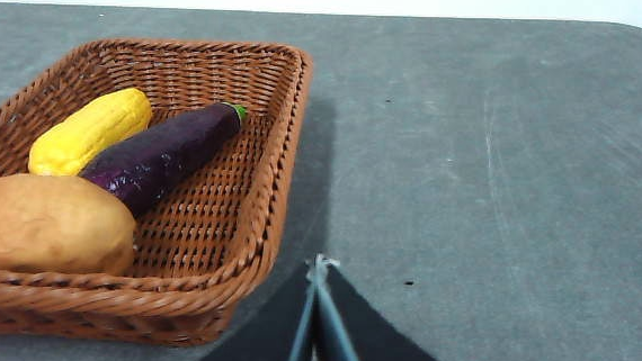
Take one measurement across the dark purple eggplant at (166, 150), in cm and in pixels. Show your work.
Physical span ≈ 4.1 cm
Opposite edges: (148, 128), (187, 177)
Span in the image = √((187 - 148)² + (177 - 128)²) = 63 px
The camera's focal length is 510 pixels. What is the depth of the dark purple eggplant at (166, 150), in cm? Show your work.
Depth = focal length × physical span / span in the image = 510 × 4.1 / 63 = 33.2 cm
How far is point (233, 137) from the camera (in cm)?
39.7
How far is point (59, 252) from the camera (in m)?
0.223
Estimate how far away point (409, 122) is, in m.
0.455
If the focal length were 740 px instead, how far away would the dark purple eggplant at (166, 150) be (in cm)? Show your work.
Depth = focal length × physical span / span in the image = 740 × 4.1 / 63 = 48.2 cm
